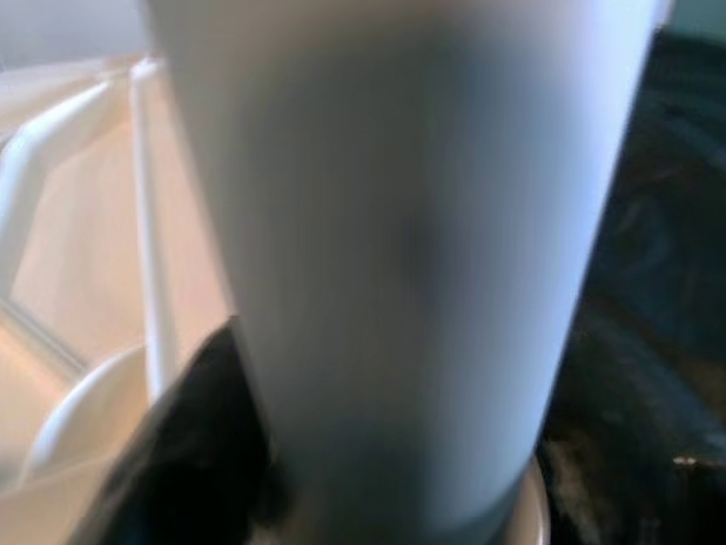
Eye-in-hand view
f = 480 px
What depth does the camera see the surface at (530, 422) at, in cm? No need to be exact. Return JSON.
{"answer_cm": 6}
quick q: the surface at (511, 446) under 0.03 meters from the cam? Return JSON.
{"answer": false}
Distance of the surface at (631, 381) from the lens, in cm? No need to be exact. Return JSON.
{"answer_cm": 6}
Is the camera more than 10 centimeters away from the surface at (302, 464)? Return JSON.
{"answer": false}
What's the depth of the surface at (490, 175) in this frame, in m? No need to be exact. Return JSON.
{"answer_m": 0.05}
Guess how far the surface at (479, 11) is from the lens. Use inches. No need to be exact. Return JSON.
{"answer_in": 2}
